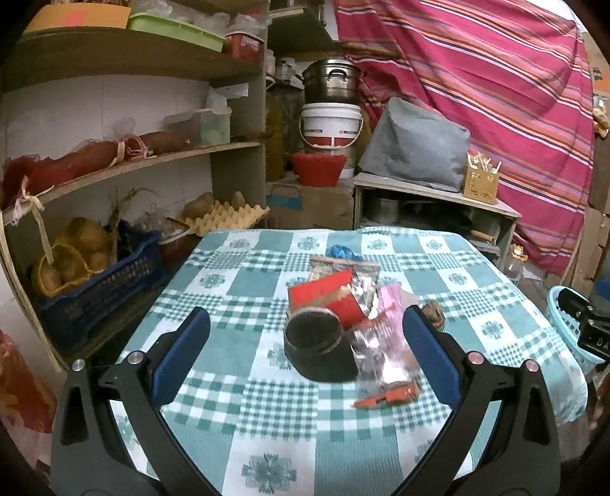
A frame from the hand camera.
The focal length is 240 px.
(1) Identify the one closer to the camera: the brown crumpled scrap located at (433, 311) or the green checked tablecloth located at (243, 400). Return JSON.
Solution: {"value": "green checked tablecloth"}
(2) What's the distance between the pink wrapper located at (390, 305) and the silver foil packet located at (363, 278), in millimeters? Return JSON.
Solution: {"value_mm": 53}
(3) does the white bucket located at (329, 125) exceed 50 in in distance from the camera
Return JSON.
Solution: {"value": false}
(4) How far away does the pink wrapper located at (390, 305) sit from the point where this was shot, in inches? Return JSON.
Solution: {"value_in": 11.2}
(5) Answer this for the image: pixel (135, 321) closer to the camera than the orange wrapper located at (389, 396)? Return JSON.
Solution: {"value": false}
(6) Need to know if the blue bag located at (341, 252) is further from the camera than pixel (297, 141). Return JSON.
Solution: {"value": false}
